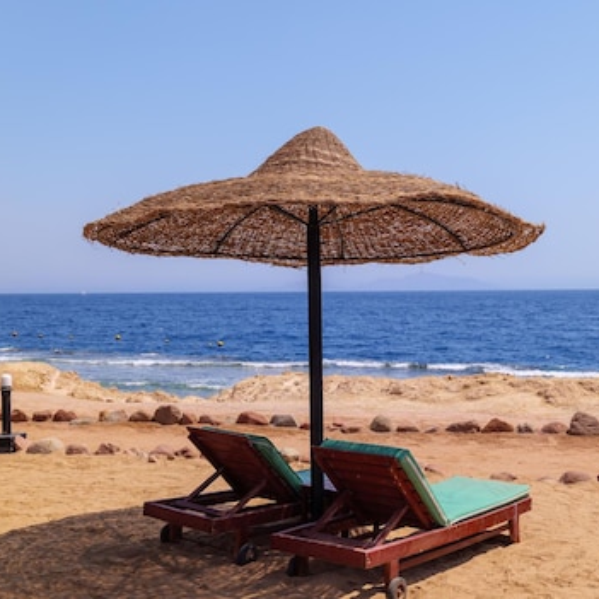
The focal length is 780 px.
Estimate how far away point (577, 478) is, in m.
7.996
